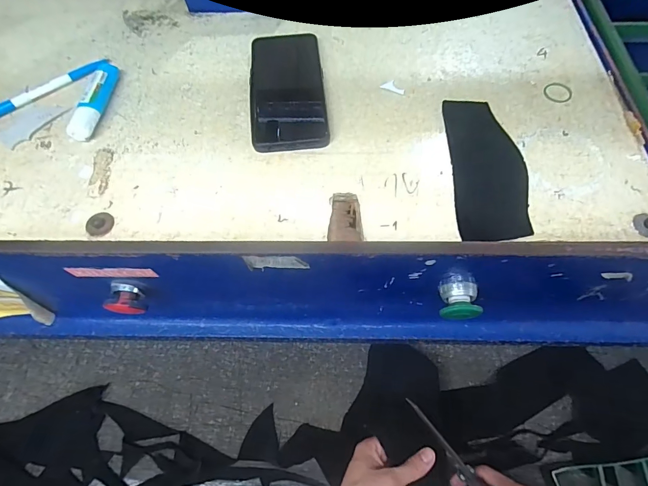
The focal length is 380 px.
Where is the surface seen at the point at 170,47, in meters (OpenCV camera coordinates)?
(-0.183, -0.232, 0.448)

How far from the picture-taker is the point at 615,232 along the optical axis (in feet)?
1.036

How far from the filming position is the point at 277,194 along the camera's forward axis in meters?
0.345

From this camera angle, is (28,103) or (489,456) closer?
(28,103)

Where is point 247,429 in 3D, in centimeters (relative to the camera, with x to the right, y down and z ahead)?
(-10.5, 25.7, 51.7)

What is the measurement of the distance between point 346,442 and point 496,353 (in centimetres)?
25.4

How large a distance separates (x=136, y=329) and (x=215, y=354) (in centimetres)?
12.7

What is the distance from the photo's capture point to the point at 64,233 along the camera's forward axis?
1.081 feet

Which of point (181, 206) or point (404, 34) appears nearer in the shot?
point (181, 206)

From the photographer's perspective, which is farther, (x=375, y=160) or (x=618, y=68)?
(x=618, y=68)

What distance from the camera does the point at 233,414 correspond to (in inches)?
20.77

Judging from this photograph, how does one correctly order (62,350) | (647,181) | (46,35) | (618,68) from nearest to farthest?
(647,181) → (618,68) → (46,35) → (62,350)

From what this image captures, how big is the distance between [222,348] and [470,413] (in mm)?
367

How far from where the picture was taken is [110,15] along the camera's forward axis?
48.2 centimetres

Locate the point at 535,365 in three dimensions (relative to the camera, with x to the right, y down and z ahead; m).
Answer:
(0.307, 0.178, 0.549)

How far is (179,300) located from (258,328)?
103mm

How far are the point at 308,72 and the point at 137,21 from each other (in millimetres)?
250

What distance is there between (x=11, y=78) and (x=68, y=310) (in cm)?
27.8

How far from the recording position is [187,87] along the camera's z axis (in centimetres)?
41.5

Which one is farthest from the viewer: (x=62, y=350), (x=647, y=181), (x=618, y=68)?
(x=62, y=350)

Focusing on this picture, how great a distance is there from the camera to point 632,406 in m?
0.513

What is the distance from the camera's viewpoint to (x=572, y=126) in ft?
1.222

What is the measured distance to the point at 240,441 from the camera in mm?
510
